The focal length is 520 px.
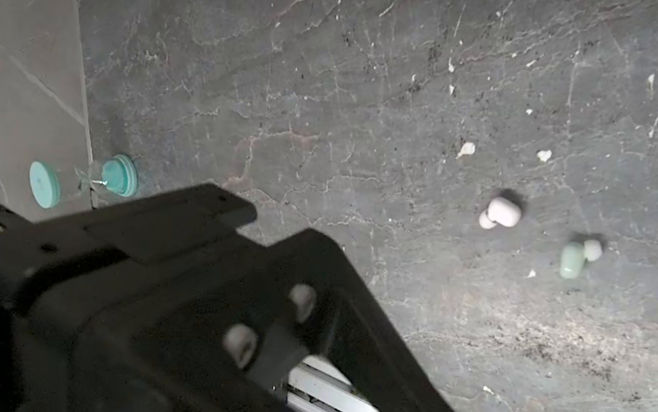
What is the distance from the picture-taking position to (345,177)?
1.424 ft

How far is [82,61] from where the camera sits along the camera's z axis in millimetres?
646

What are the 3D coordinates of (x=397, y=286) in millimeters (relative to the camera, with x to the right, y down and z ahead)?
(54, 63, 415)

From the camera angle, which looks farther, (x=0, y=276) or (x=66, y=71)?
(x=66, y=71)

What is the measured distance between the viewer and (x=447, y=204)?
0.381 metres

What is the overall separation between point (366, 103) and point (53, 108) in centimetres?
48.5

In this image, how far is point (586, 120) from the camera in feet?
1.053

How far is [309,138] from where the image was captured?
0.453 m

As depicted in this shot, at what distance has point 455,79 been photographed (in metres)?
0.369

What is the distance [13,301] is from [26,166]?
2.293 feet

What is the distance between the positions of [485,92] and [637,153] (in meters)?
0.099

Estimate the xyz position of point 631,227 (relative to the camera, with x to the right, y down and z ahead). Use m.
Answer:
(0.180, 0.014, 0.309)

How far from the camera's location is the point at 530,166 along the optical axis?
0.343 meters

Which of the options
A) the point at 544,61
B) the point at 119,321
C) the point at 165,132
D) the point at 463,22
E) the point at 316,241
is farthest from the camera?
the point at 165,132

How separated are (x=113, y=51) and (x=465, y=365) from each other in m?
0.479

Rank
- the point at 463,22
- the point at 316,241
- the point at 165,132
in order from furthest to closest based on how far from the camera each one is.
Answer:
the point at 165,132 > the point at 463,22 > the point at 316,241

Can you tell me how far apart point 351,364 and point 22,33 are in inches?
27.73

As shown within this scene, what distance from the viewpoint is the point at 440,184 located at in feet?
1.256

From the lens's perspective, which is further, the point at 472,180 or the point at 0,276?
the point at 472,180

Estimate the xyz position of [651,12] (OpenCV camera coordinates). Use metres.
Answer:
(0.173, -0.093, 0.299)

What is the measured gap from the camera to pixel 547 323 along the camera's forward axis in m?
0.344

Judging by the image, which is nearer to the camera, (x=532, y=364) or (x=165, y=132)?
(x=532, y=364)

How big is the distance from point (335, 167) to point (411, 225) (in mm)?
81
